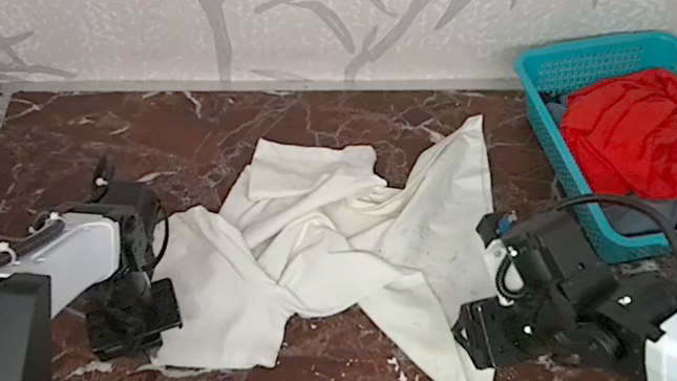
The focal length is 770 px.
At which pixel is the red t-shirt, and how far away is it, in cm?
(629, 139), 103.1 cm
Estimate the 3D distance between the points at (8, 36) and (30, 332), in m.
0.815
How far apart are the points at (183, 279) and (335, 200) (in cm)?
22.8
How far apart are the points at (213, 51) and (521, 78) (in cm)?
48.0
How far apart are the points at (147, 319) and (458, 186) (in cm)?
48.7
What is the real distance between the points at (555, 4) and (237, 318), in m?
0.673
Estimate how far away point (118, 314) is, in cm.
79.9
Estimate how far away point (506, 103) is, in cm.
123.2
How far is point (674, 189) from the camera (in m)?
0.999
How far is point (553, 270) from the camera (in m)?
0.664
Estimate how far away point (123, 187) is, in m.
0.834
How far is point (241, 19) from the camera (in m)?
1.187
